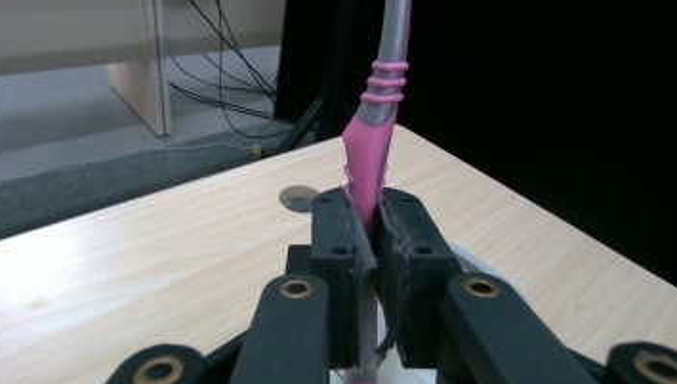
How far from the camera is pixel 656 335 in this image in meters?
0.39

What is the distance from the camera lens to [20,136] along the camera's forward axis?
1476 millimetres

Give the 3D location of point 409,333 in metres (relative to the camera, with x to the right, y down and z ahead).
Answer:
(0.013, 0.027, 0.079)

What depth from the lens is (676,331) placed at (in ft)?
1.31

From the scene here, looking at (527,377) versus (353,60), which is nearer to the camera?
(527,377)

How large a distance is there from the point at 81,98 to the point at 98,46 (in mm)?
563

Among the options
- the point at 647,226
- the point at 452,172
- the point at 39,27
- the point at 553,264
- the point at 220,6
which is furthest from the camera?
the point at 220,6

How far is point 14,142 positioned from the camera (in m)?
1.44

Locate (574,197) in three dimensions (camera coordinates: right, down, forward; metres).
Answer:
(0.518, 0.013, 0.913)

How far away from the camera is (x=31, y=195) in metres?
1.25

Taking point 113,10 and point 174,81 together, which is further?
point 174,81

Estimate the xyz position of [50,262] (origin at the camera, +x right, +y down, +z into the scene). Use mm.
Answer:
(-236, 58, 332)

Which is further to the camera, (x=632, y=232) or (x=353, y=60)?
(x=353, y=60)

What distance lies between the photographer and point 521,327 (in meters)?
0.06

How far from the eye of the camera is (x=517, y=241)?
0.46 meters

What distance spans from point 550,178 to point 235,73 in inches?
61.25

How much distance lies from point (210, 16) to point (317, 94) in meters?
0.48

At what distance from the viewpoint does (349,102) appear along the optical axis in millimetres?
1424

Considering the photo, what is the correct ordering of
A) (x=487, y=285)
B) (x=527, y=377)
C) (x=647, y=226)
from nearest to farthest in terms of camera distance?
(x=527, y=377) < (x=487, y=285) < (x=647, y=226)

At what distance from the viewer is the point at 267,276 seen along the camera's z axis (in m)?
0.36

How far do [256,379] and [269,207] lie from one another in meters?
0.39

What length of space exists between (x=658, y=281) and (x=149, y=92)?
1.60m

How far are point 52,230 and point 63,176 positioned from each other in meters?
1.19
